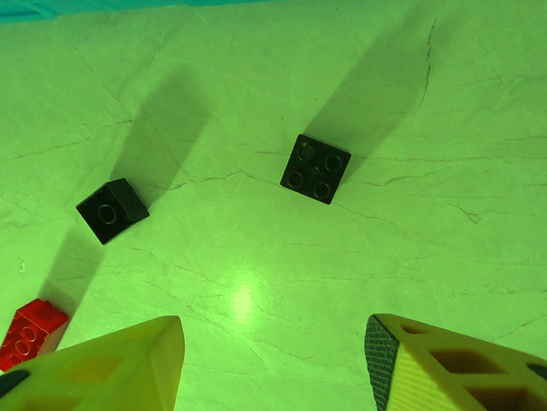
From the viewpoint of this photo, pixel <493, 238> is 8 inches away.
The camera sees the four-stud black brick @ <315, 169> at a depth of 7 inches.
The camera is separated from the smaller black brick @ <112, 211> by 9 inches.
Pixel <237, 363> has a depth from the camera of 10 inches.
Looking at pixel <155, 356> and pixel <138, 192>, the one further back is pixel <138, 192>.
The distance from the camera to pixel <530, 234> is 8 inches.
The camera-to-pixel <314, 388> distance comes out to 10 inches.
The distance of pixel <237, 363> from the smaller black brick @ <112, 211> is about 6 inches.
